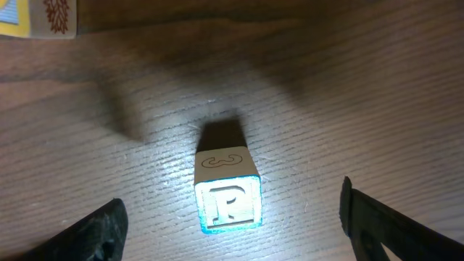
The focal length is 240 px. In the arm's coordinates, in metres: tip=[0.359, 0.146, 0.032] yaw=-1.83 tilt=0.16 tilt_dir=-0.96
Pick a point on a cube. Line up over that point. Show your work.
Cube: pixel (228, 180)
Going straight down, the gripper lands at: (226, 196)
Offset right in the picture ≈ 0.001 m
Offset up in the picture ≈ 0.009 m
Picture right, in the arm's axes = (cos(yaw), sin(yaw)) = (cos(-1.83), sin(-1.83)) = (-0.256, -0.967)
Picture up, in the arm's axes = (-sin(yaw), cos(yaw)) = (0.967, -0.256)
Move = offset right × picture right + offset up × picture up = 0.001 × (-0.256, -0.967) + 0.009 × (0.967, -0.256) = (0.008, -0.003) m
New position = tip + move = (0.359, 0.146) + (0.008, -0.003) = (0.367, 0.143) m
Length of the move = √(0.008² + (-0.003)²) = 0.009 m
Lined up before moving (within 0.02 m)? 0.009 < 0.02, so yes
